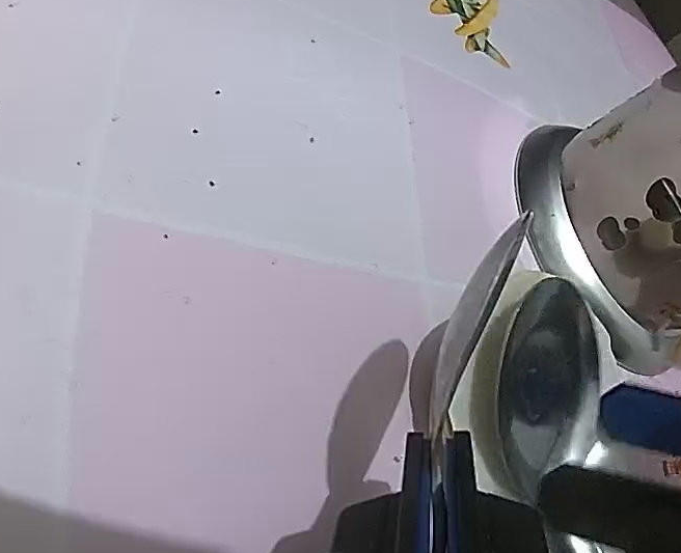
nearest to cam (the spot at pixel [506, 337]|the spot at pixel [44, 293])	The spot at pixel [44, 293].
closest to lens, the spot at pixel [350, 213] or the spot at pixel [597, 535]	The spot at pixel [597, 535].
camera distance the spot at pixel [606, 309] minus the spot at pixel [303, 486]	8 cm.
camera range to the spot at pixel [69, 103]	15 cm.
